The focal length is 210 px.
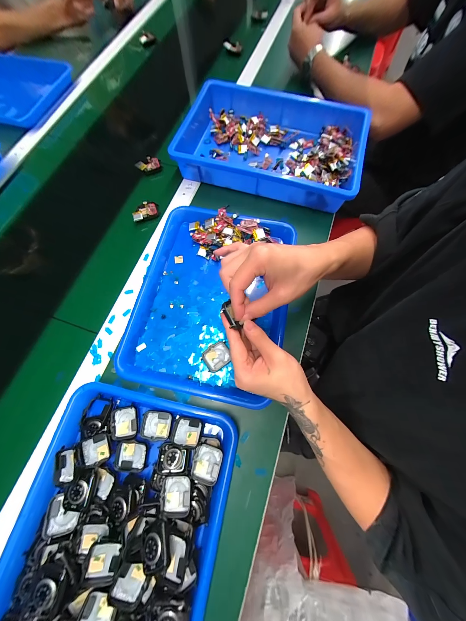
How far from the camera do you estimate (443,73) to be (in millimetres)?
414

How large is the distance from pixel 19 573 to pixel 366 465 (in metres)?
0.450

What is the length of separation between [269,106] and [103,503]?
80.6cm

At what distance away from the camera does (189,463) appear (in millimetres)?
281

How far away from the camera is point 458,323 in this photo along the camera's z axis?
20.2 cm

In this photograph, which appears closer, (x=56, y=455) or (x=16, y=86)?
(x=56, y=455)

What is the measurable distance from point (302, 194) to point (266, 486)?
494mm

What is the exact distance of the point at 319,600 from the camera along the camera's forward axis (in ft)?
1.471

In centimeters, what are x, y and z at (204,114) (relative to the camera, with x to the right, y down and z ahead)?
(-6.8, -47.6, 50.2)

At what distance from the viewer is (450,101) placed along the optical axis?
1.450 ft

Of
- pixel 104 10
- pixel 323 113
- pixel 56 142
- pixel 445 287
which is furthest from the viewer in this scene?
pixel 104 10

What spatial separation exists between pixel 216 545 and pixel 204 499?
4.5 cm

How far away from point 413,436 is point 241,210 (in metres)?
0.460

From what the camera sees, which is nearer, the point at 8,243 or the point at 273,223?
the point at 273,223

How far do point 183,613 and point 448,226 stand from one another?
20.35 inches

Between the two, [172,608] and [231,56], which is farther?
[231,56]

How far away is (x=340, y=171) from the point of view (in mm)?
427

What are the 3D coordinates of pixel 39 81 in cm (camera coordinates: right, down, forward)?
(-57.0, -67.6, 60.8)

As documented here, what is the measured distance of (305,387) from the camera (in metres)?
0.242

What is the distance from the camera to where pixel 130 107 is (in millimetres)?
868

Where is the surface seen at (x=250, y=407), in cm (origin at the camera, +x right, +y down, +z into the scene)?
(2.5, 13.9, 29.6)

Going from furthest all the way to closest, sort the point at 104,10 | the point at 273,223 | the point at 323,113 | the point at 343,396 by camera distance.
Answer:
1. the point at 104,10
2. the point at 323,113
3. the point at 273,223
4. the point at 343,396

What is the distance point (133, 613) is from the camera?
0.753 feet
